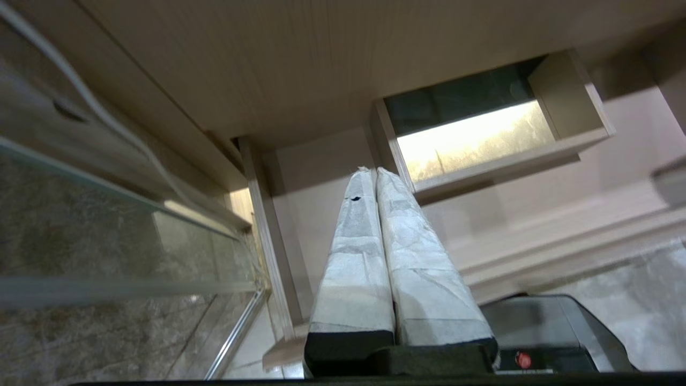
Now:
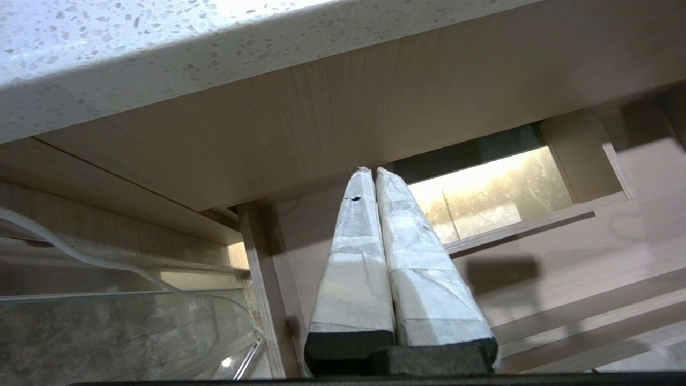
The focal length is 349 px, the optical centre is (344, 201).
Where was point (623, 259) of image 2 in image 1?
[607, 200]
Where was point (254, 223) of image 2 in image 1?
[255, 162]
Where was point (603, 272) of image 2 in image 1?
[589, 212]
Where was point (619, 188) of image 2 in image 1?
[600, 125]
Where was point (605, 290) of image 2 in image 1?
[591, 229]
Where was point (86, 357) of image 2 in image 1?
[91, 309]
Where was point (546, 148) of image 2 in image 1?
[535, 102]
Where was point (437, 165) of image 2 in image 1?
[429, 117]
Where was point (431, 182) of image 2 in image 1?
[423, 134]
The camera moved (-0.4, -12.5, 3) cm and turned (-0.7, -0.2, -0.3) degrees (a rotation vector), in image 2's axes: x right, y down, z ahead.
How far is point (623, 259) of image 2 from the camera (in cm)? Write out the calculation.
Same point in image 1: (607, 200)
Lens distortion: small
Corrected for the turn = (607, 200) rotated by (0.7, 0.2, 0.3) degrees = (609, 197)
Disparity in y = 197 - 259 = -62 px
Pixels from centre = 197 - 201 = -4 px
Depth = (focal length * move down - pixels from centre * move ahead) / disparity = (349 * (-12.5) - (-4) * 3) / (-62) = (-4362.5 - (-12)) / (-62) = -4350.5 / (-62) = 70.2 cm
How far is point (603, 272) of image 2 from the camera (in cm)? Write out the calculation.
Same point in image 1: (589, 212)
Lens distortion: small
Corrected for the turn = (589, 212) rotated by (0.7, 0.2, 0.3) degrees = (591, 209)
Disparity in y = 209 - 272 = -63 px
Pixels from centre = 209 - 201 = 8 px
Depth = (focal length * move down - pixels from centre * move ahead) / disparity = (349 * (-12.5) - 8 * 3) / (-63) = (-4362.5 - 24) / (-63) = -4386.5 / (-63) = 69.6 cm
